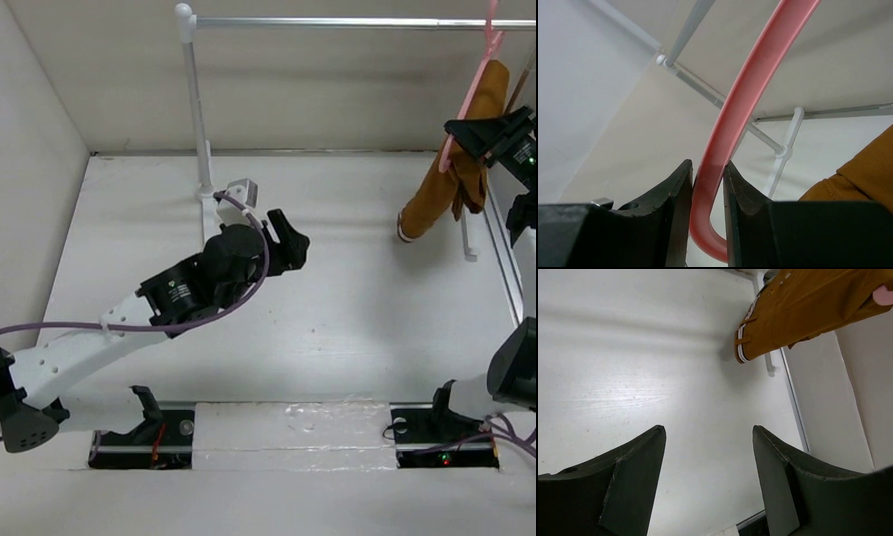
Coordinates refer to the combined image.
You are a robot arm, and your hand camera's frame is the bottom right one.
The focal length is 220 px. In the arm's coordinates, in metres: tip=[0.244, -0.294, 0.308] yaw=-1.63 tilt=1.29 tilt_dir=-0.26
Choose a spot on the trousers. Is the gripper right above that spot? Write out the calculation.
Trousers: pixel (804, 308)
Where the gripper would land: (619, 460)
Error right in the image ≈ 0.222 m
Error up in the image ≈ 0.255 m
Image right, in the arm's axes = (cos(yaw), sin(yaw)) = (cos(-1.63), sin(-1.63)) = (-0.059, -0.998)
Image up, in the arm's axes = (-sin(yaw), cos(yaw)) = (0.998, -0.059)
Move = error right · image right + error up · image up = 0.222 · (-0.059, -0.998) + 0.255 · (0.998, -0.059) = (0.241, -0.237) m
Goal = tip + move = (0.244, -0.294) + (0.241, -0.237) = (0.485, -0.531) m
Length of the move = √(0.241² + (-0.237)²) = 0.338 m
Lined up (within 0.02 m)? 0.338 ≥ 0.02, so no
